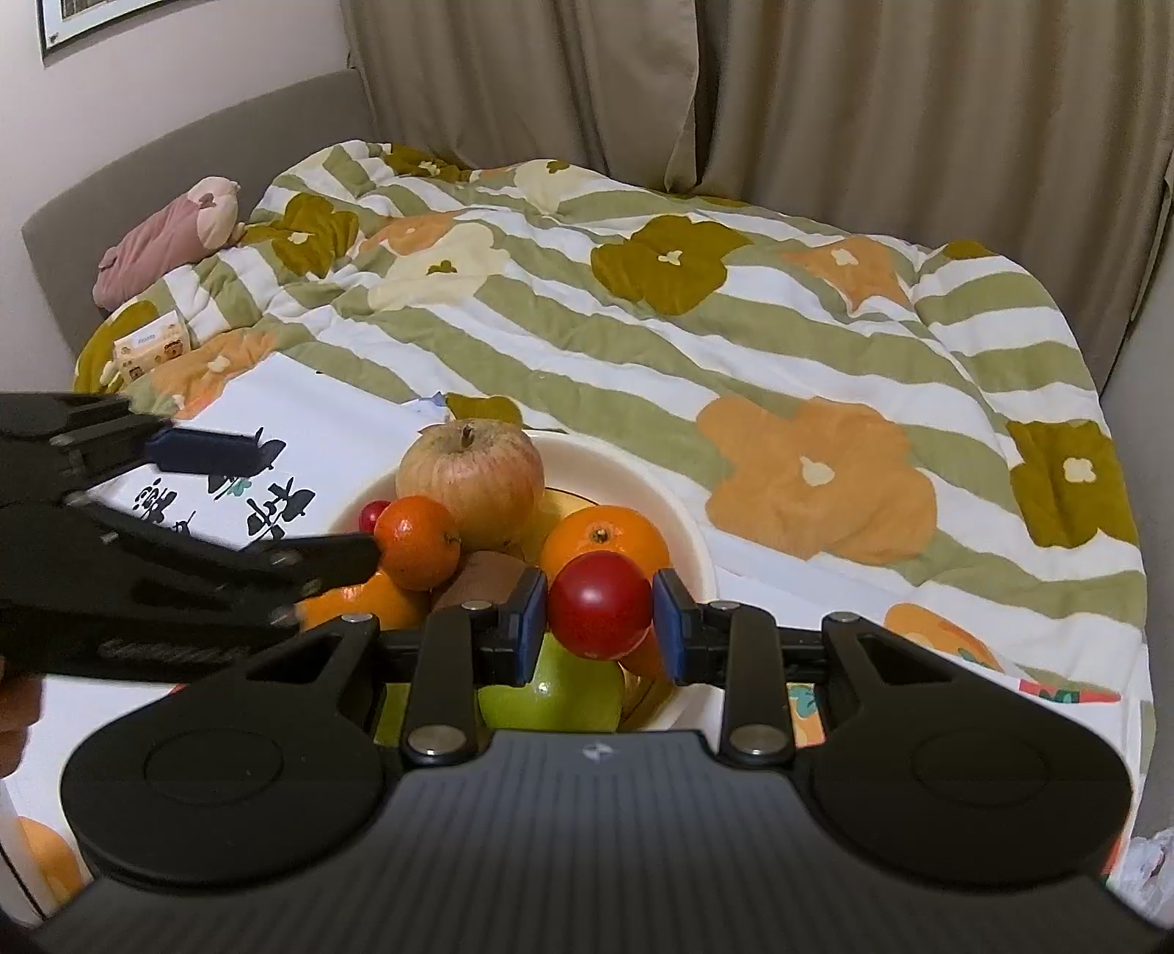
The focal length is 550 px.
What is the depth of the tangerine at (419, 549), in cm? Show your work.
Real size ~ 4.0 cm
Endpoints: (408, 496), (428, 590)
Apparent size = sqrt((428 - 408)**2 + (590 - 496)**2) = 96 px
Distance = focal length * real size / apparent size = 550 * 4.0 / 96 = 22.9 cm
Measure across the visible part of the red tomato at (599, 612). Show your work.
Real size ~ 2.9 cm
Endpoints: (599, 551), (599, 660)
Apparent size = 660 - 551 = 109 px
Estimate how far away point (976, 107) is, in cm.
71.6
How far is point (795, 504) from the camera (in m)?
0.519
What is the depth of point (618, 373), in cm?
68.7
